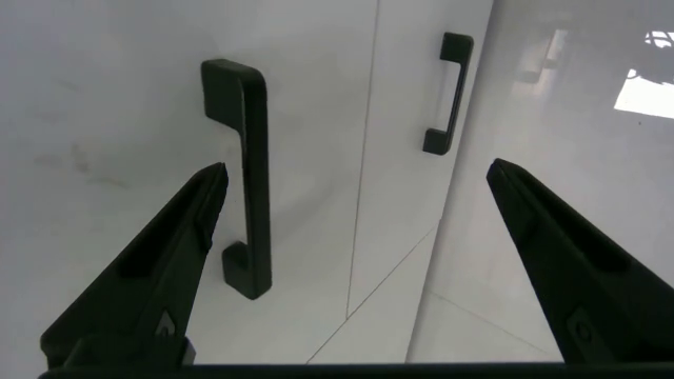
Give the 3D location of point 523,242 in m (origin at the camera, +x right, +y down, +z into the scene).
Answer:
(0.059, 0.015, 0.106)

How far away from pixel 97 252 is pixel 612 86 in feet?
1.669

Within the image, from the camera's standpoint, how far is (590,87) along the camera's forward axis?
1.305ft

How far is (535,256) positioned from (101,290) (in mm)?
113

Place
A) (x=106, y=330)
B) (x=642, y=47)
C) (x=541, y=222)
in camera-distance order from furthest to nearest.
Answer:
(x=642, y=47), (x=541, y=222), (x=106, y=330)

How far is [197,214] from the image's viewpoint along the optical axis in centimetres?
9.9

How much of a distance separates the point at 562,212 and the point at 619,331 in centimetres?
3.5

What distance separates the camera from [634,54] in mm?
369

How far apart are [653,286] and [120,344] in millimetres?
110

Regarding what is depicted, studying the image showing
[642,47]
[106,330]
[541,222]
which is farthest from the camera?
[642,47]

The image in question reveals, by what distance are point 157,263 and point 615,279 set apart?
10.5 centimetres

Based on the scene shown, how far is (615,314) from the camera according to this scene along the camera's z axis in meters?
0.071

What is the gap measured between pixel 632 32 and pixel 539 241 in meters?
0.423

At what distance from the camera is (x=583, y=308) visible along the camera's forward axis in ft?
0.264

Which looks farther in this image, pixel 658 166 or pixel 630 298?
pixel 658 166

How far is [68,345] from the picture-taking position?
62 mm

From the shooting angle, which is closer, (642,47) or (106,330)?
(106,330)

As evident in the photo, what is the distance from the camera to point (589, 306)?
3.11 inches

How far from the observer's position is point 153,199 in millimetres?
158

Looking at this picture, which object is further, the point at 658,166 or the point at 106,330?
the point at 658,166

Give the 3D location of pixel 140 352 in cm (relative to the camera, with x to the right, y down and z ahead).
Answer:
(-3.5, 2.9, 6.2)

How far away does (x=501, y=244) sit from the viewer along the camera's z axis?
516 mm

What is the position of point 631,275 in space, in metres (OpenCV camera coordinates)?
(0.068, 0.019, 0.076)
